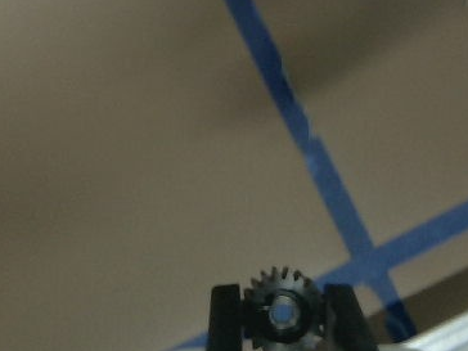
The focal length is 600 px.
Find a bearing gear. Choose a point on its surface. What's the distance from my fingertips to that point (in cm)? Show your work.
Where the fingertips would meet: at (281, 324), depth ~ 16.0 cm
Bearing gear: at (282, 301), depth ~ 14.7 cm
Ahead = object depth - fingertip depth = 14.7 - 16.0 = -1.3 cm
Right of the fingertips ~ -0.1 cm
Down from the fingertips ~ -1.1 cm
Distance = sqrt(ahead**2 + right**2 + down**2) = sqrt((-1.3)**2 + (-0.1)**2 + (-1.1)**2) = 1.7 cm
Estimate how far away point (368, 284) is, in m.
0.228
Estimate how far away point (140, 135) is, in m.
0.235
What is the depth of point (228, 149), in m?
0.232
